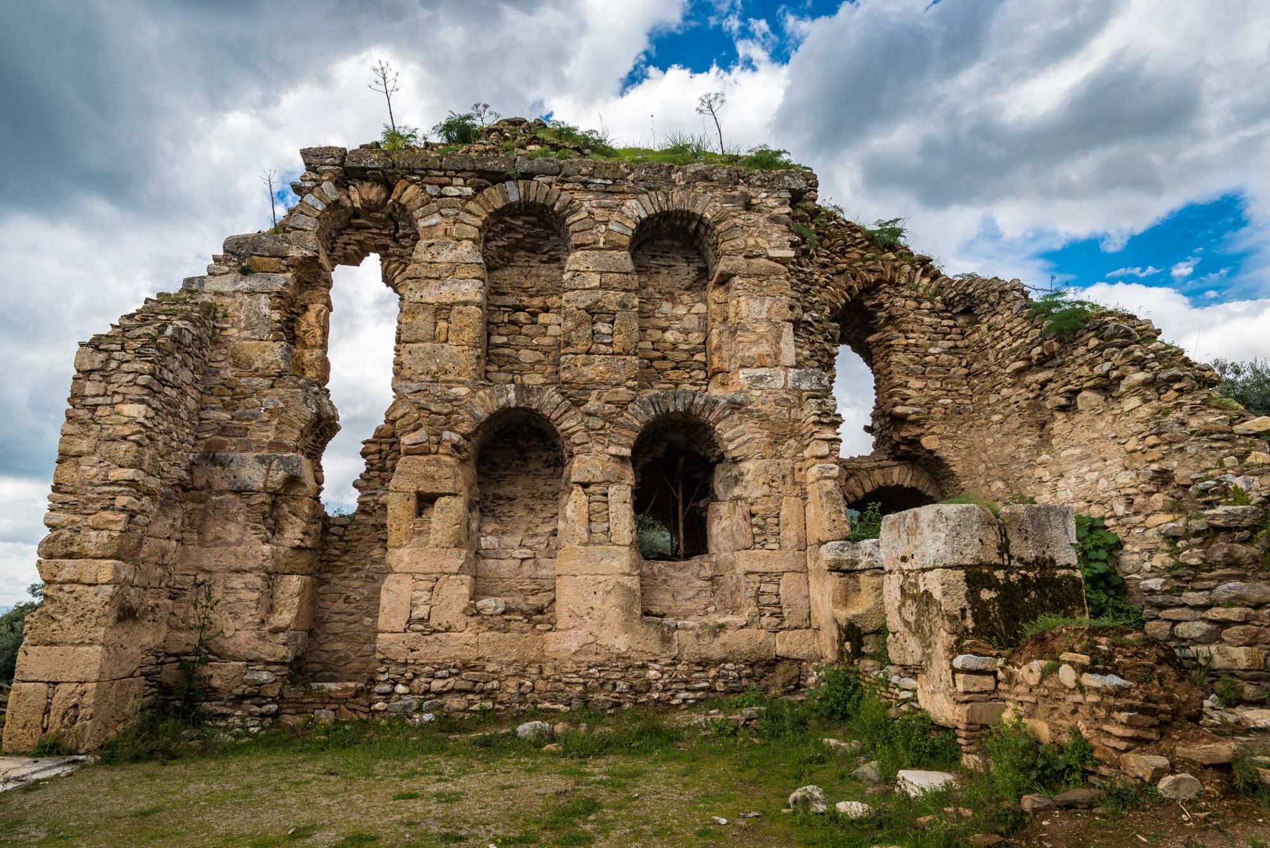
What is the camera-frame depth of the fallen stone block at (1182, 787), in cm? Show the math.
Opposite edges: (1157, 789), (1201, 785)
Actual span parallel to the image plane: about 26.0 cm
Apparent span = sqrt((1201 - 1157)^2 + (789 - 785)^2) = 44 px
Focal length: about 710 px
Distance = focal length * actual span / apparent span = 710 * 26.0 / 44 = 419.5 cm
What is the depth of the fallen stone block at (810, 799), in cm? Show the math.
Opposite edges: (788, 800), (826, 800)
Actual span parallel to the image plane: about 27.8 cm
Apparent span = 826 - 788 = 38 px
Distance = focal length * actual span / apparent span = 710 * 27.8 / 38 = 519.4 cm
